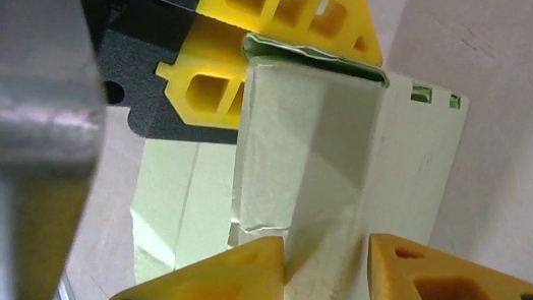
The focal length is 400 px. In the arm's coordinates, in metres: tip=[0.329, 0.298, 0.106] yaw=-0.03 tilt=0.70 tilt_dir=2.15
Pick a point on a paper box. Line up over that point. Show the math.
Paper box: pixel (305, 156)
Spot straight below the gripper: (327, 257)
Offset right in the picture: about -0.003 m
Offset up in the picture: about 0.024 m
Picture right, in the arm's axes = (cos(yaw), sin(yaw)) = (cos(-0.03), sin(-0.03)) = (1.000, -0.030)
Picture up, in the arm's axes = (-sin(yaw), cos(yaw)) = (0.030, 1.000)
Move = offset right * picture right + offset up * picture up = -0.003 * (1.000, -0.030) + 0.024 * (0.030, 1.000) = (-0.002, 0.024) m
Target = tip + move = (0.329, 0.298) + (-0.002, 0.024) = (0.327, 0.322) m
Length of the move = sqrt((-0.002)^2 + 0.024^2) = 0.024 m
Already lined up (within 0.02 m)? 0.024 >= 0.02, so no
